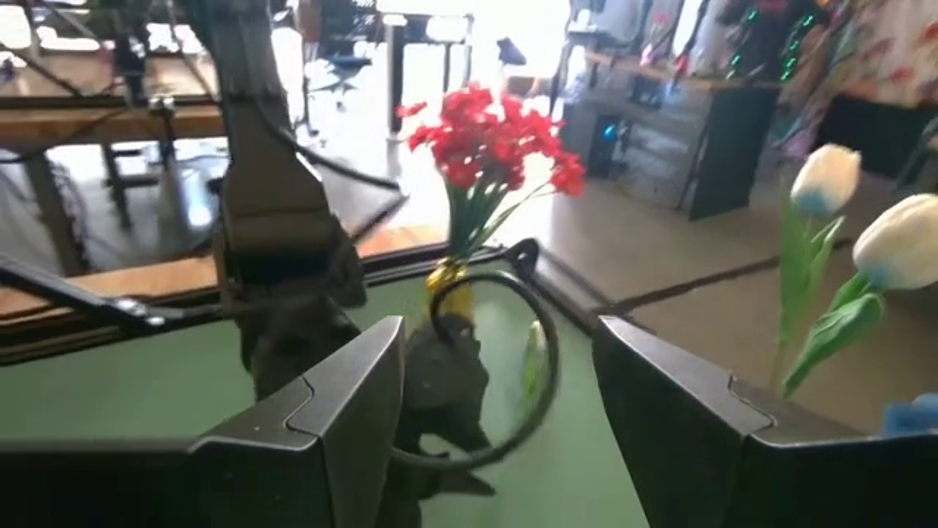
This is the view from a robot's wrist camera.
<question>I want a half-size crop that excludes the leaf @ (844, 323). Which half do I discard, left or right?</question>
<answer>right</answer>
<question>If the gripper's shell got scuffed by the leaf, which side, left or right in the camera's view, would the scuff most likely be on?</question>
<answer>right</answer>
